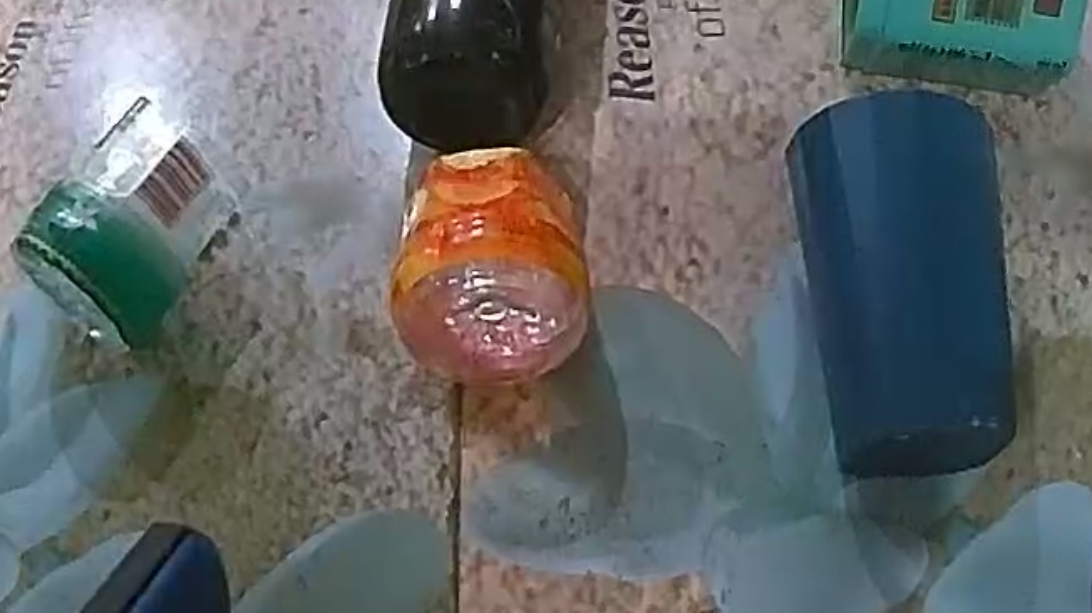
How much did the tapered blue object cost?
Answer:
Can't tell from the photo
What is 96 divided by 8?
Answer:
12
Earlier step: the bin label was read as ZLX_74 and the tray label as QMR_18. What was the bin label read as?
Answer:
ZLX_74
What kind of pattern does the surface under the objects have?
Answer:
Speckled, with leaf-like or petal-like shapes
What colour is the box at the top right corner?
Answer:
The box at the top right is teal green.
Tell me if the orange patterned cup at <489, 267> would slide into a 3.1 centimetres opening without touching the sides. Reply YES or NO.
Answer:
NO
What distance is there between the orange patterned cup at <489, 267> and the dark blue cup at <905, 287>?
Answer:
12.8 centimetres
